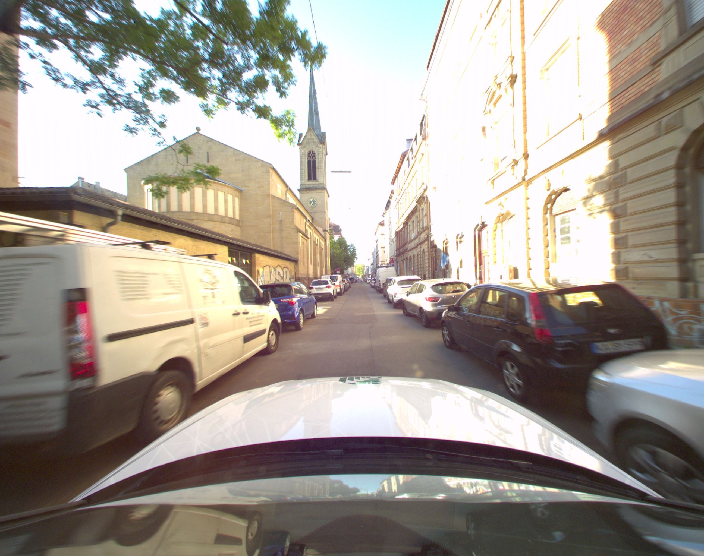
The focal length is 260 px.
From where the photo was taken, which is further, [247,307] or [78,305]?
[247,307]

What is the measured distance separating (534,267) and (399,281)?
5.97 metres

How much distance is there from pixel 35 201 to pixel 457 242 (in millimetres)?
16653

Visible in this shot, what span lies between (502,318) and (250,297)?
13.5 feet

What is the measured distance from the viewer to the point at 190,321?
3043 millimetres

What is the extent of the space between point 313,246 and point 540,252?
104 ft

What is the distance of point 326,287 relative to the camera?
18207 millimetres

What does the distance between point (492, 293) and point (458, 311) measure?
3.73 feet

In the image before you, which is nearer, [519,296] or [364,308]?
[519,296]

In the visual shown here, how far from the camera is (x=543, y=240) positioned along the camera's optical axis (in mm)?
8294

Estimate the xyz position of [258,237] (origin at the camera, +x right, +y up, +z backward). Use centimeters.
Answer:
(-985, 383, -2644)

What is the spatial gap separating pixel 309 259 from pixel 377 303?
18.1 metres

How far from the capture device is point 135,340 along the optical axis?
91.9 inches

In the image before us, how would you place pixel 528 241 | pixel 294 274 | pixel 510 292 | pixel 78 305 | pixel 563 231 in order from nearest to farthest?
pixel 78 305 → pixel 510 292 → pixel 563 231 → pixel 528 241 → pixel 294 274

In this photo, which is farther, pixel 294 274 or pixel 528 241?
pixel 294 274

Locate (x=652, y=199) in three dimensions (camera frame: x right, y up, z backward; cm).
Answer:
(579, 148, -516)

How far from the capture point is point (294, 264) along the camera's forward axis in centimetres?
2625

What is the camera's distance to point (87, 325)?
209 centimetres

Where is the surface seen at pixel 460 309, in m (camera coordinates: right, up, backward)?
(1.98, -0.62, -5.02)

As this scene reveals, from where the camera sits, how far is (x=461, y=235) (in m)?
15.5

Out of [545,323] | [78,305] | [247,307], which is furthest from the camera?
[247,307]

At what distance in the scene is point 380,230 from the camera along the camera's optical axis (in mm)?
71540

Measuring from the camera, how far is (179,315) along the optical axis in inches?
115
